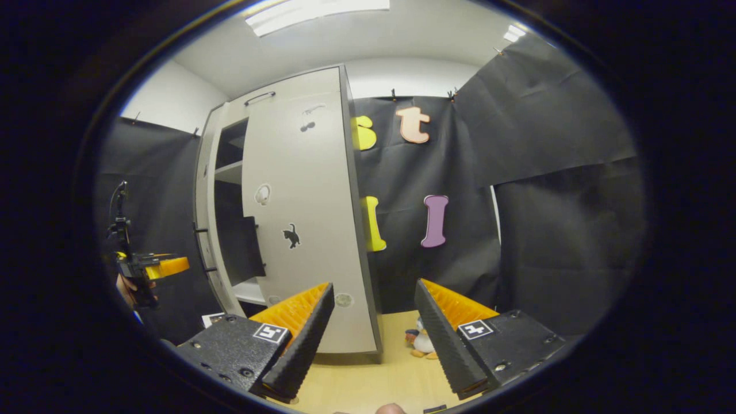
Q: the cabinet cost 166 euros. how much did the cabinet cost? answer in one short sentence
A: the cabinet cost 166 euros.
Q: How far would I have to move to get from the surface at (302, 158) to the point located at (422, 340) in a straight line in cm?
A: approx. 75.6 cm
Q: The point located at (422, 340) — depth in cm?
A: approx. 48.5 cm
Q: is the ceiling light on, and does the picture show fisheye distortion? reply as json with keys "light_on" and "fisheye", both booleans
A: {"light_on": true, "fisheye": true}
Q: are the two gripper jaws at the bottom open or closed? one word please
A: open
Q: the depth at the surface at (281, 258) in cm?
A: approx. 38.9 cm
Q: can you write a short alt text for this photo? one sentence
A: a fisheye view past two black and orange gripper jaws toward a pale cabinet with stickers and colourful letters on a black backdrop.
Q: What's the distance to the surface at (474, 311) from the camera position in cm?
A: approx. 8.5 cm
